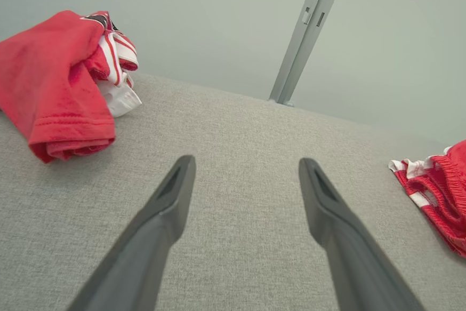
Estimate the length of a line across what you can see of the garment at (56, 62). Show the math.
Physical size ≈ 11.3 cm
Opposite edges: (20, 131), (81, 16)
Size in pixels = √((81 − 20)² + (131 − 16)²) = 130 px
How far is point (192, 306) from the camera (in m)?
0.16
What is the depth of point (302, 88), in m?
0.73
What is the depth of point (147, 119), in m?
0.29
